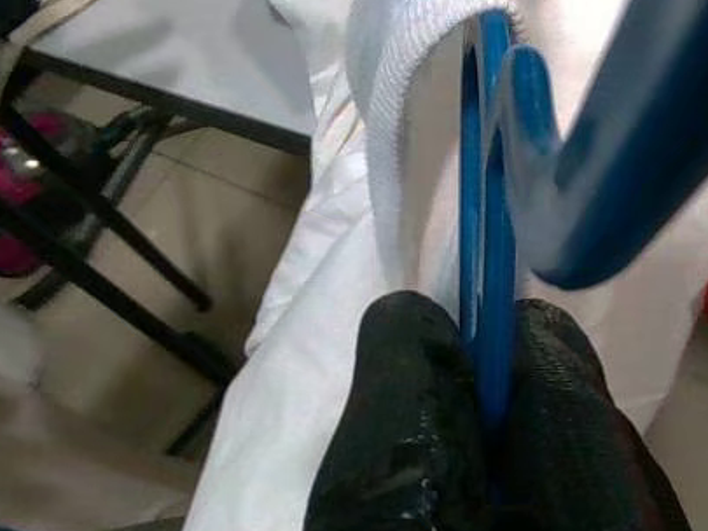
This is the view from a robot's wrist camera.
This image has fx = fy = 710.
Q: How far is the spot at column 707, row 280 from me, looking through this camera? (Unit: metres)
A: 0.176 m
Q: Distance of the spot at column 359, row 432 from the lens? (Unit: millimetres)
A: 65 mm
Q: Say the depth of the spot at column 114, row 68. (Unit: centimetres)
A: 30.7 cm
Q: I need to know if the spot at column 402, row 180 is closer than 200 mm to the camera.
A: Yes
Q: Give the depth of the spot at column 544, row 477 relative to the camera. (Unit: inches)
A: 2.4 in
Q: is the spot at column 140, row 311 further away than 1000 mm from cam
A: No
